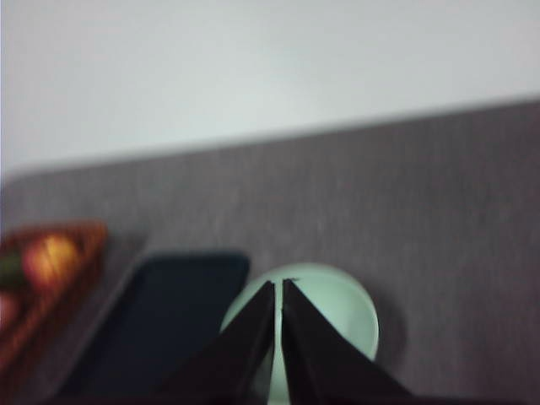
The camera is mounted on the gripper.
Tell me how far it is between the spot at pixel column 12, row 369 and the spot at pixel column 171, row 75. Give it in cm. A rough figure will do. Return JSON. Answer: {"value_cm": 53}
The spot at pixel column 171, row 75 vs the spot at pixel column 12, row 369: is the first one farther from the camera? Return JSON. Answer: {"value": true}
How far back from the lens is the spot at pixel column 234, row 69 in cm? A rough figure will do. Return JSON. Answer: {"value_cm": 69}
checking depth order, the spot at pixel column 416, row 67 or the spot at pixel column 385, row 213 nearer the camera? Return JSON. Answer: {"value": "spot at pixel column 385, row 213"}
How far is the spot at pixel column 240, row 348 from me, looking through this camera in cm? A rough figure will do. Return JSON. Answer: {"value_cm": 8}
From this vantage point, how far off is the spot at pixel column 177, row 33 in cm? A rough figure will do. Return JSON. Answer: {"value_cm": 67}
